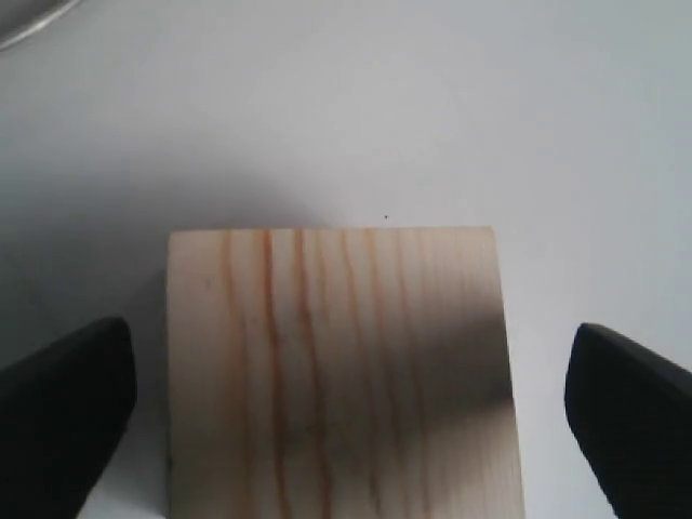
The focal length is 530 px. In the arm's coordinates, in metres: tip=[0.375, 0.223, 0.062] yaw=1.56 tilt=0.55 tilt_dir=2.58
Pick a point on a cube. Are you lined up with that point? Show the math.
Cube: pixel (324, 303)
Going straight down, the gripper lands at: (351, 387)
Gap right in the picture ≈ -0.009 m
Gap up in the picture ≈ 0.019 m
Picture right, in the arm's axes = (cos(yaw), sin(yaw)) = (cos(1.56), sin(1.56)) = (0.011, 1.000)
Picture up, in the arm's axes = (-sin(yaw), cos(yaw)) = (-1.000, 0.011)
Move = gap right · picture right + gap up · picture up = -0.009 · (0.011, 1.000) + 0.019 · (-1.000, 0.011) = (-0.019, -0.009) m
Target = tip + move = (0.375, 0.223) + (-0.019, -0.009) = (0.356, 0.214) m
Length of the move = √((-0.019)² + (-0.009)²) = 0.021 m
Lined up (within 0.02 m)? 0.021 ≥ 0.02, so no
